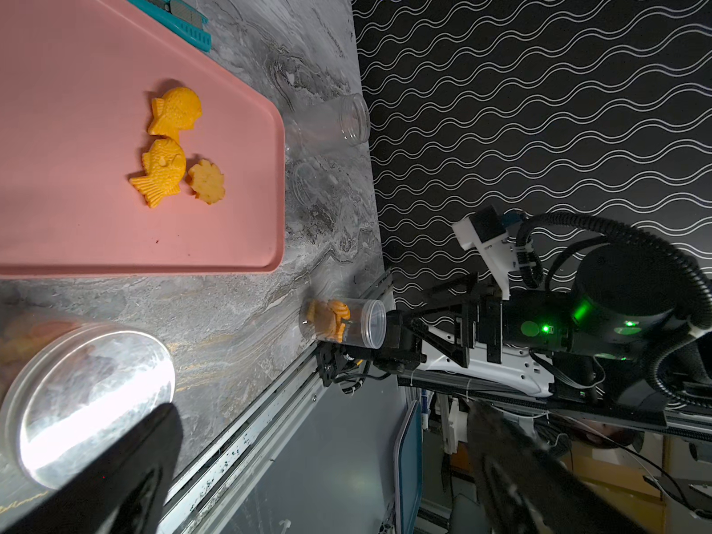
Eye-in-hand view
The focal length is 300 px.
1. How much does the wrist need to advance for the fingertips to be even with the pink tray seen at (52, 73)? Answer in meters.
0.185 m.
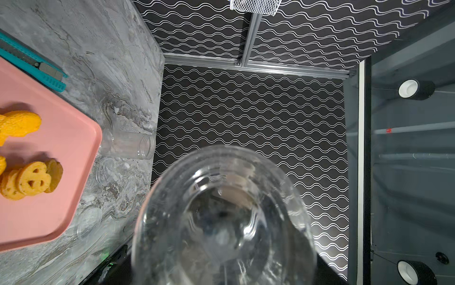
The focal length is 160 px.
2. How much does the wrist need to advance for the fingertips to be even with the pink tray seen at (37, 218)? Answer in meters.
0.121 m.
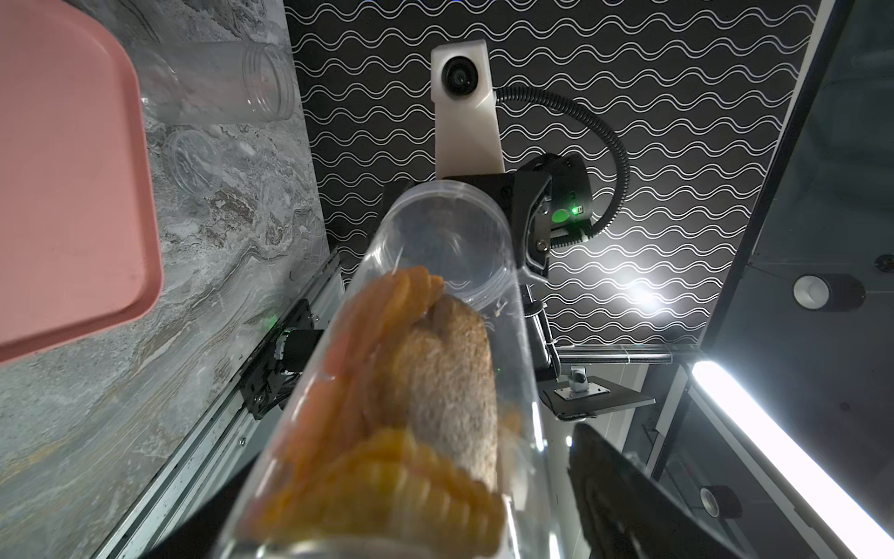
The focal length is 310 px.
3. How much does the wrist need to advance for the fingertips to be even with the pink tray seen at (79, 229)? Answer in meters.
0.157 m.
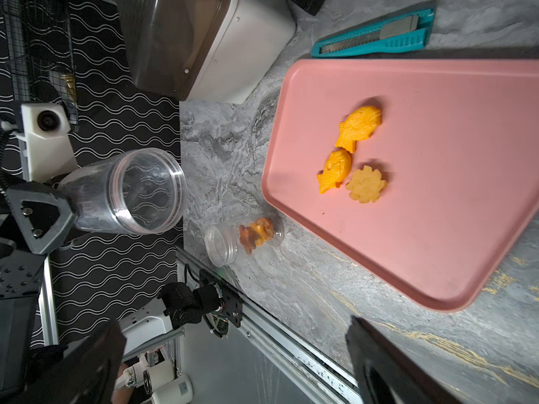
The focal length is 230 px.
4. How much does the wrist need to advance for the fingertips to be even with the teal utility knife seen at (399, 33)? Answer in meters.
0.227 m.
